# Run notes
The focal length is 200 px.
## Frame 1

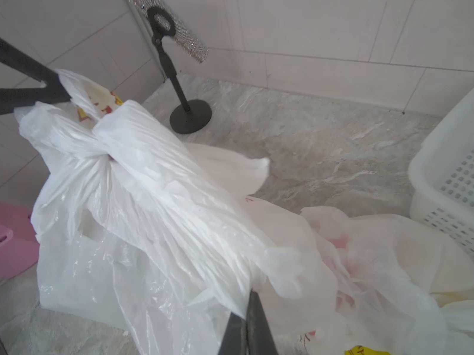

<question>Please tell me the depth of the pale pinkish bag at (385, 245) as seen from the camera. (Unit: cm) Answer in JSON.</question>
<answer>{"answer_cm": 18.7}</answer>
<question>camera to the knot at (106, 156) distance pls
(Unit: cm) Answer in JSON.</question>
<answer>{"answer_cm": 13.8}</answer>
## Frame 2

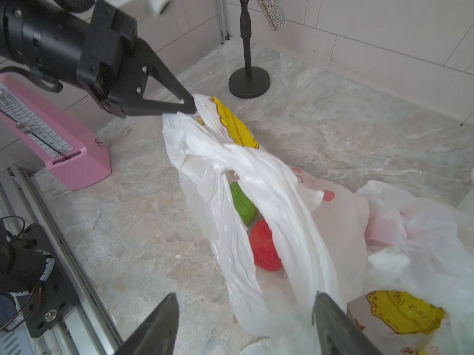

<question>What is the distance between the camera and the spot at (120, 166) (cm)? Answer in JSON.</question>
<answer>{"answer_cm": 48.8}</answer>
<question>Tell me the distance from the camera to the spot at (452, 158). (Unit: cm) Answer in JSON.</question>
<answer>{"answer_cm": 36.7}</answer>
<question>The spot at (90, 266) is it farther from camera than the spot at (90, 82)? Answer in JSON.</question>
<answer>{"answer": true}</answer>
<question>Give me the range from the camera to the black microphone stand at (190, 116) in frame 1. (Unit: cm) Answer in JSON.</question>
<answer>{"answer_cm": 54.5}</answer>
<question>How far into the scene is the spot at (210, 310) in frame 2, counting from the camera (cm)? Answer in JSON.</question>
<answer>{"answer_cm": 30.3}</answer>
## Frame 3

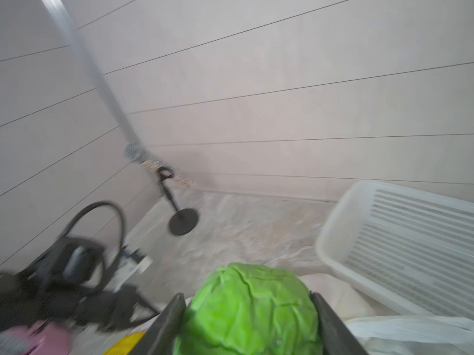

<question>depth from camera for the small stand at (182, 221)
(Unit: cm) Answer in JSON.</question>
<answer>{"answer_cm": 70.2}</answer>
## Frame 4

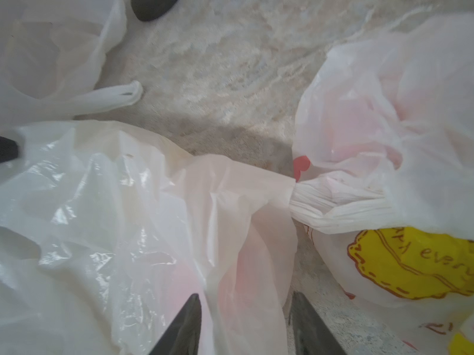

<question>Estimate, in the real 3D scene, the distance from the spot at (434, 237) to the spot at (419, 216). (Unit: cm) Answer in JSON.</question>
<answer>{"answer_cm": 2.0}</answer>
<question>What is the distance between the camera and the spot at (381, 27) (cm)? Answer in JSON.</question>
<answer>{"answer_cm": 23.4}</answer>
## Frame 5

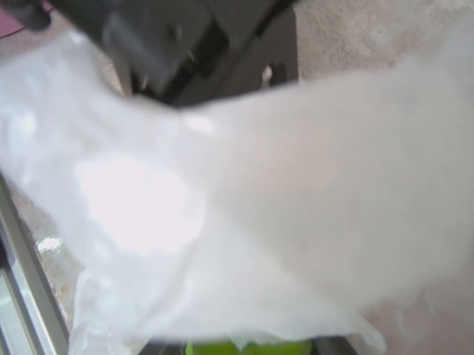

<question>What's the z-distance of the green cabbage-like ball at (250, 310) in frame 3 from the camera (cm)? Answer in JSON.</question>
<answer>{"answer_cm": 7.2}</answer>
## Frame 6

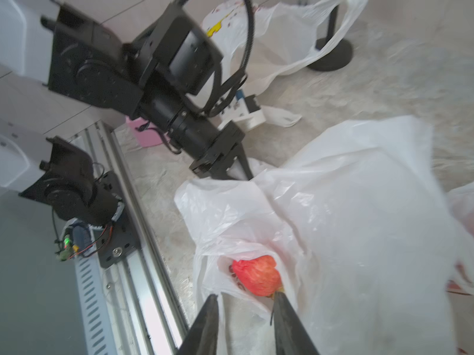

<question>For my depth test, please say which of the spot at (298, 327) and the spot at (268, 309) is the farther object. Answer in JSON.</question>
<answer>{"answer": "spot at (268, 309)"}</answer>
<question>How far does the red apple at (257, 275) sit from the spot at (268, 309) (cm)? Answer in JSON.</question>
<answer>{"answer_cm": 5.6}</answer>
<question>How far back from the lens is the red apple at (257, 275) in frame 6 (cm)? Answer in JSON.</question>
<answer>{"answer_cm": 21.6}</answer>
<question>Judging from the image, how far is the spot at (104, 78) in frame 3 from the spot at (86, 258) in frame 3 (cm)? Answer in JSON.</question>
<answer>{"answer_cm": 63.3}</answer>
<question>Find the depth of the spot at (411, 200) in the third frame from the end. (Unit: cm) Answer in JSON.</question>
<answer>{"answer_cm": 9.2}</answer>
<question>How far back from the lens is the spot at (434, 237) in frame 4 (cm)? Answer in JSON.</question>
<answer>{"answer_cm": 9.9}</answer>
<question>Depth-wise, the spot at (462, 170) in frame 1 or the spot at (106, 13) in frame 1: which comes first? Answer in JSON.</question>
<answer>{"answer": "spot at (462, 170) in frame 1"}</answer>
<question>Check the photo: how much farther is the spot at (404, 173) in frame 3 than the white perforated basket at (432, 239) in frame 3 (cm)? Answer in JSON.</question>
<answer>{"answer_cm": 7.3}</answer>
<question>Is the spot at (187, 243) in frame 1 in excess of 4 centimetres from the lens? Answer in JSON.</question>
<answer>{"answer": true}</answer>
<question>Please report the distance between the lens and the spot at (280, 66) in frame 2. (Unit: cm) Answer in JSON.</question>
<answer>{"answer_cm": 59.5}</answer>
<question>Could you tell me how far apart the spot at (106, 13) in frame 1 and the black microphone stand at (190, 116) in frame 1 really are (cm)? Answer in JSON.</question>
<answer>{"answer_cm": 35.9}</answer>
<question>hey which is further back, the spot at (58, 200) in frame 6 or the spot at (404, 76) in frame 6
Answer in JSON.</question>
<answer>{"answer": "spot at (404, 76) in frame 6"}</answer>
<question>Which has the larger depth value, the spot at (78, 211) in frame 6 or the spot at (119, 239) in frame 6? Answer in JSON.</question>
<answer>{"answer": "spot at (119, 239) in frame 6"}</answer>
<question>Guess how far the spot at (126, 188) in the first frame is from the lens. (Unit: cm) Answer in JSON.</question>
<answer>{"answer_cm": 12.6}</answer>
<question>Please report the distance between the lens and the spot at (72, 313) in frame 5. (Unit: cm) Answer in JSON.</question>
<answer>{"answer_cm": 16.9}</answer>
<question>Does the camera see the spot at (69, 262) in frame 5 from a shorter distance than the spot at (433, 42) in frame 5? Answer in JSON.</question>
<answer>{"answer": false}</answer>
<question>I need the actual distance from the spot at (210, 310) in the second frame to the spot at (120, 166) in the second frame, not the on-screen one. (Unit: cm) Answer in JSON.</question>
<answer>{"answer_cm": 36.8}</answer>
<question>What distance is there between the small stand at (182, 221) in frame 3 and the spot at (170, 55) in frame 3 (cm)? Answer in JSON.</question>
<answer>{"answer_cm": 47.9}</answer>
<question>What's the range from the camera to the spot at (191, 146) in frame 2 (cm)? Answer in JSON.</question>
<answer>{"answer_cm": 21.9}</answer>
